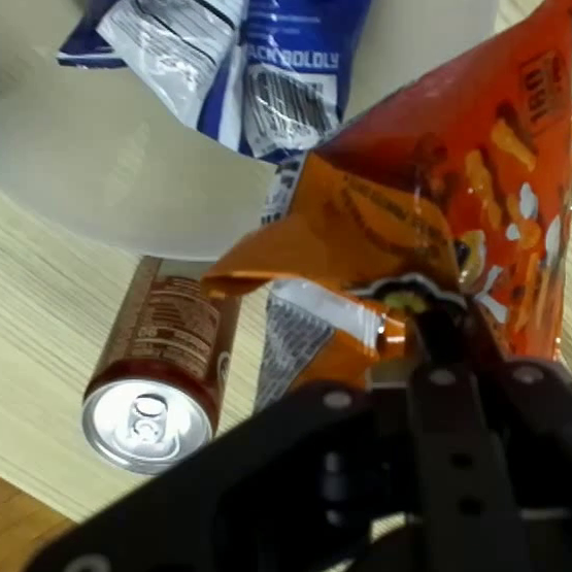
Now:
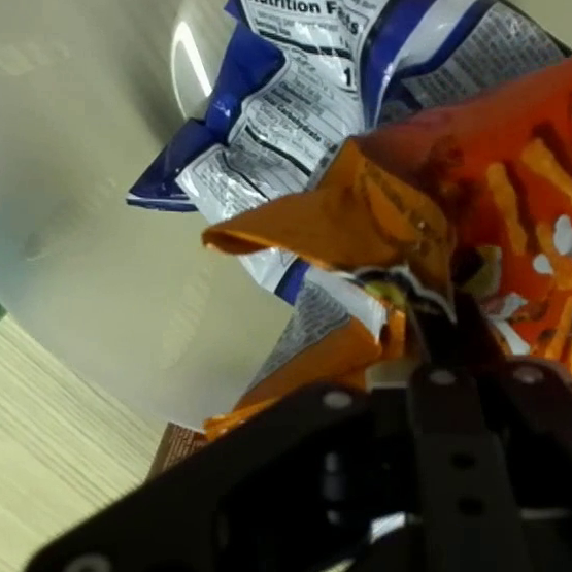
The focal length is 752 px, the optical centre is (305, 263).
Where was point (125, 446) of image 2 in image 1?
[93, 324]
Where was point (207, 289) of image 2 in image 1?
[144, 142]
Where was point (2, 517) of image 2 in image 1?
out of view
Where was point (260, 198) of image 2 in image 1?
[174, 40]
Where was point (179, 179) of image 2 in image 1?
[100, 29]
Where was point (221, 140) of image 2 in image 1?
out of view
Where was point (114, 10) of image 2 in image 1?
out of view
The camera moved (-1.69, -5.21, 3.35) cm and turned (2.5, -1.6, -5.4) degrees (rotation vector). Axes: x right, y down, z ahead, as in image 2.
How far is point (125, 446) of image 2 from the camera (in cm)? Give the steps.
Same point in image 1: (93, 324)
Lens distortion: small
Corrected for the turn = (93, 324) rotated by (-2.5, 1.6, 5.4) degrees = (108, 337)
Shift in y = 337 − 446 = -109 px
Pixels from centre = 337 − 263 = 74 px
Depth = (focal length × move down − pixels from centre × move ahead) ÷ shift = (752 × (-5.21) − 74 × 3.35) ÷ (-109) = (-3917.92 − 247.9) ÷ (-109) = -4165.82 ÷ (-109) = 38.2 cm
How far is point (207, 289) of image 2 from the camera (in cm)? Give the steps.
Same point in image 1: (144, 142)
Lens distortion: small
Corrected for the turn = (144, 142) rotated by (-2.5, 1.6, 5.4) degrees = (177, 163)
Shift in y = 163 − 289 = -126 px
Pixels from centre = 163 − 263 = -100 px
Depth = (focal length × move down − pixels from centre × move ahead) ÷ shift = (752 × (-5.21) − (-100) × 3.35) ÷ (-126) = (-3917.92 − (-335)) ÷ (-126) = -3582.92 ÷ (-126) = 28.4 cm
